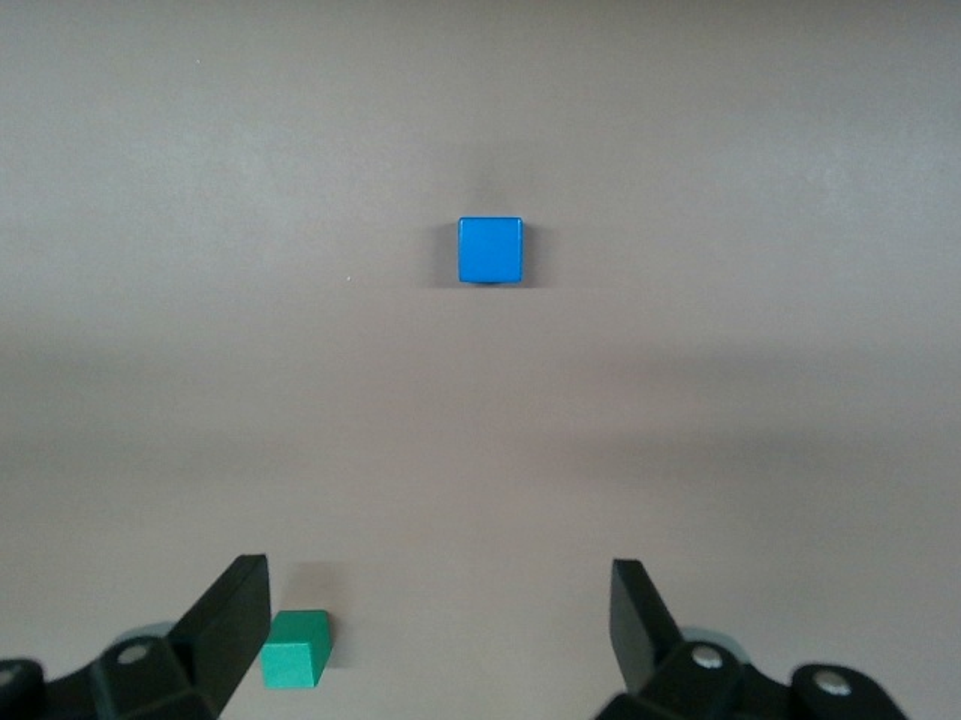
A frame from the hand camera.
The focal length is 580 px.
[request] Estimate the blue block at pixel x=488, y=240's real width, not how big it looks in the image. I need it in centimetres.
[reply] 4.9 cm, roughly.
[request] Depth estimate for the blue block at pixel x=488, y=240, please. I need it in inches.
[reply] Approximately 17.9 in.
